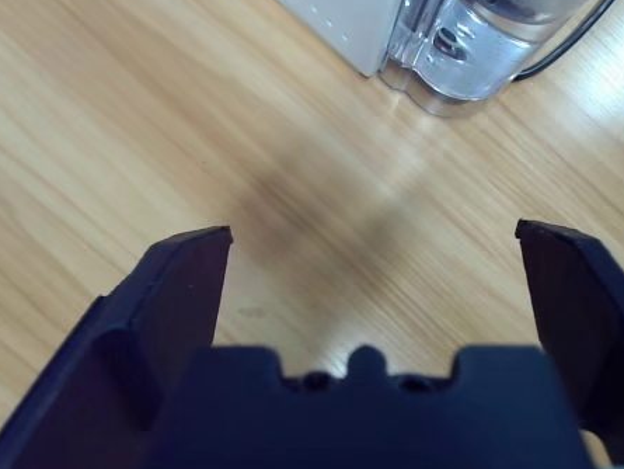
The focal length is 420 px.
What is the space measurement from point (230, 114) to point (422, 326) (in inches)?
6.65

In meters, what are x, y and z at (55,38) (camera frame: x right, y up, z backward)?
(-0.146, 0.112, -0.260)

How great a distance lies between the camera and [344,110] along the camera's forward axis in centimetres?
25.9

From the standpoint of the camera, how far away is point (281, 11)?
0.269 m

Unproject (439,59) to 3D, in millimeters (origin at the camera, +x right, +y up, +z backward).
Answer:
(67, 92, -216)

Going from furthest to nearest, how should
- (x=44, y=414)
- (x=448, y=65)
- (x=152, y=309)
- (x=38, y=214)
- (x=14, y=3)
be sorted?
(x=14, y=3)
(x=38, y=214)
(x=448, y=65)
(x=152, y=309)
(x=44, y=414)

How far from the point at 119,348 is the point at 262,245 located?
16.9 cm

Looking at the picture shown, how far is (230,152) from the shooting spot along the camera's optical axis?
9.92 inches

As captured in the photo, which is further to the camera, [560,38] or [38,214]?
[560,38]

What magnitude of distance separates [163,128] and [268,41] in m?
0.083

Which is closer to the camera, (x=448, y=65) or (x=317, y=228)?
(x=448, y=65)

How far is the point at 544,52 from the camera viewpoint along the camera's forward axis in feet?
0.886

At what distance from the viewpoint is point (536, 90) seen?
10.47 inches

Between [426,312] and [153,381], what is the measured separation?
0.616 ft

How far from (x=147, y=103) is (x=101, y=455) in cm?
22.2

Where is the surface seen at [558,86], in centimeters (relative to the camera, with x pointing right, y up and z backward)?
(16.7, 10.1, -26.7)

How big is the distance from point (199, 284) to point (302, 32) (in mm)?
214

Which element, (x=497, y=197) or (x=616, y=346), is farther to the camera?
(x=497, y=197)

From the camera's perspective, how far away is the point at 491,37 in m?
0.184

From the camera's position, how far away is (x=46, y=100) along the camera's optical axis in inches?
9.98

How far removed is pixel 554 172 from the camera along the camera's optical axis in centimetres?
25.7

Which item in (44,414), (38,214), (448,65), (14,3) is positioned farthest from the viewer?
(14,3)

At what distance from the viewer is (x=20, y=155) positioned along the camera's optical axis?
0.813ft
